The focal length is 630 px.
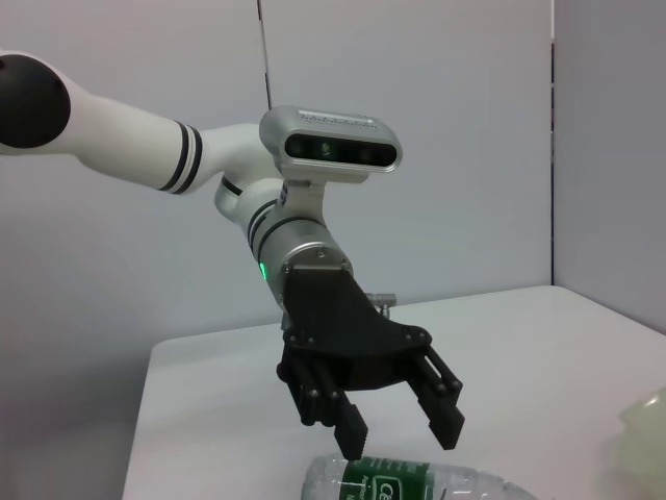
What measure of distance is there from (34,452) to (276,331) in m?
0.365

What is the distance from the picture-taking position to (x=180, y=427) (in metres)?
0.612

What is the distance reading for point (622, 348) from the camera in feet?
2.338

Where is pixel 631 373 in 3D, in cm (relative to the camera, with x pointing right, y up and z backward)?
(29.9, -12.5, -65.3)

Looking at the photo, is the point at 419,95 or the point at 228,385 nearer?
the point at 228,385

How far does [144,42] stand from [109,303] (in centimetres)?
33.6

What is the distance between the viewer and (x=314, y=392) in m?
0.345

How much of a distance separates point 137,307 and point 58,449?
0.734ft

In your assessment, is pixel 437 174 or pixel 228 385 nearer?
pixel 228 385

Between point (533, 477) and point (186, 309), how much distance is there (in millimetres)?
526

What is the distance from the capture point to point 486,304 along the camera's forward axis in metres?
0.891

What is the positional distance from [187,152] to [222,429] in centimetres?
26.7

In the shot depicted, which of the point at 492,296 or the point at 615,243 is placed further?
the point at 492,296

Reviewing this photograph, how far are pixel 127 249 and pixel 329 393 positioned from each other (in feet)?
1.840

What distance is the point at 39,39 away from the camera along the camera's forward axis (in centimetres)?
73.9

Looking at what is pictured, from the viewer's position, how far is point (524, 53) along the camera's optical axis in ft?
2.869

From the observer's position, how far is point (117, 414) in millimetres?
870

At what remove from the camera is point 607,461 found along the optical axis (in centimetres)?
50.6

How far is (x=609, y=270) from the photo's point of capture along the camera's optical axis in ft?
2.735

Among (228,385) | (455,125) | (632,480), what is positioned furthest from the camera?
(455,125)

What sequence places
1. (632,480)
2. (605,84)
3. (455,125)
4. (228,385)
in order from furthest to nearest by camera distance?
1. (455,125)
2. (605,84)
3. (228,385)
4. (632,480)

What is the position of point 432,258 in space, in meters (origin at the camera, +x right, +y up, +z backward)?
(0.135, -0.011, -0.921)

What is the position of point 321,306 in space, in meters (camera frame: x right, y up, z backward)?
(-0.012, -0.035, -0.394)
